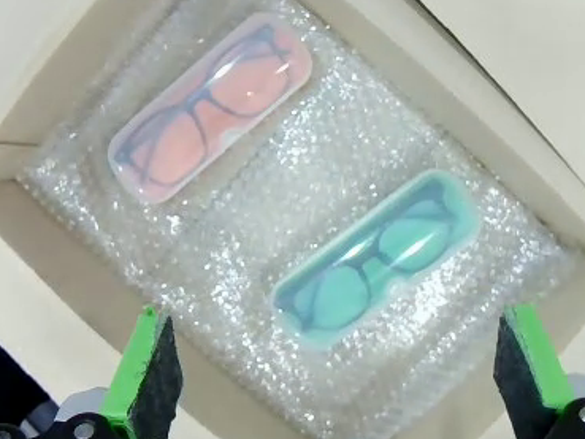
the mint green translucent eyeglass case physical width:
5 cm
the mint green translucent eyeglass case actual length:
15 cm
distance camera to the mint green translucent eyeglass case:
38 cm
